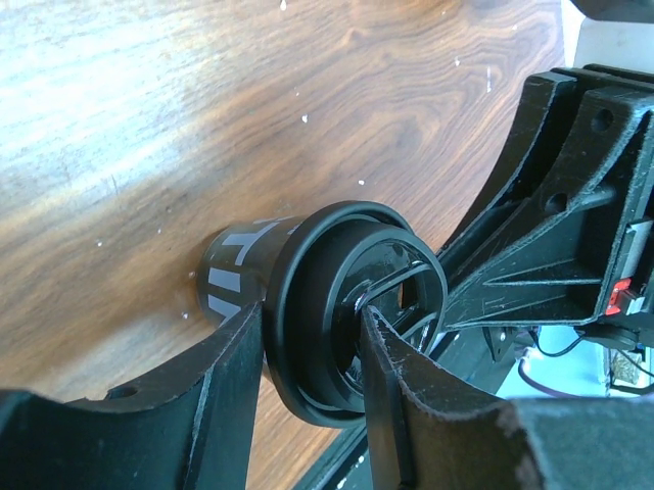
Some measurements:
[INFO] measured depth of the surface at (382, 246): 0.15 m
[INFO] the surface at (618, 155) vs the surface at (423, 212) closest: The surface at (618, 155)
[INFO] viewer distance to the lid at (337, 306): 0.14 m
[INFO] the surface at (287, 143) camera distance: 0.24 m
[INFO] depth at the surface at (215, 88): 0.21 m
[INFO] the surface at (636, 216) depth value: 0.15 m
